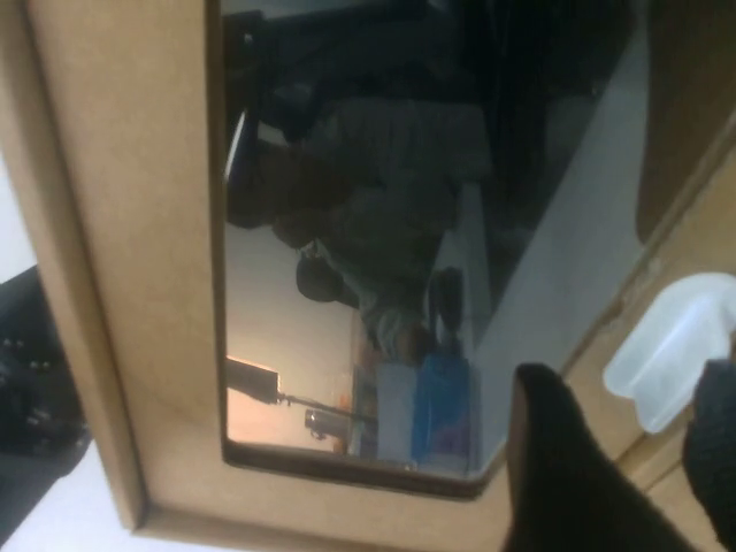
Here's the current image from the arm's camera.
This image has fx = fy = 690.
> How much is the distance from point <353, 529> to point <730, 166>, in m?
0.171 meters
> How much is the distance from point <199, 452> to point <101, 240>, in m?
0.084 meters
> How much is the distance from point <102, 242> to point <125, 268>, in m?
0.007 meters
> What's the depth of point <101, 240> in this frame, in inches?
5.0 inches
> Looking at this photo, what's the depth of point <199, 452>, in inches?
7.5 inches
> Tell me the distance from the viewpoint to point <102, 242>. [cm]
12.6 centimeters
